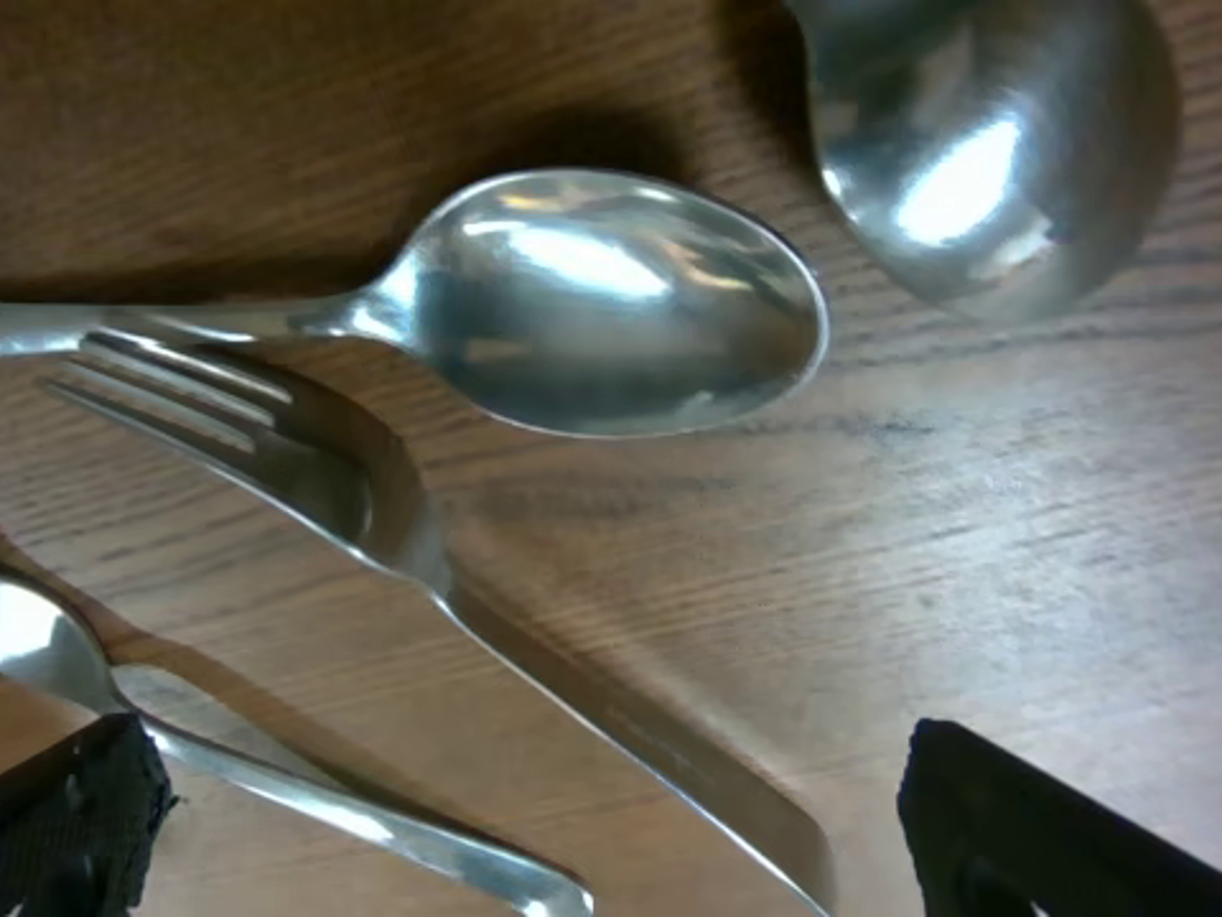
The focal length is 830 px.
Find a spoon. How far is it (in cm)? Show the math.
Pixel: (994, 103)
Endpoints: (818, 160), (1174, 160)
Size in pixels = 1174 - 818 = 356 px
Actual size: about 5.3 cm
Distance = focal length * actual size / size in pixels = 830 * 5.3 / 356 = 12.4 cm
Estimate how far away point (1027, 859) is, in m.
0.072
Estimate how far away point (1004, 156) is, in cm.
11.8
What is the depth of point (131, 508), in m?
0.154
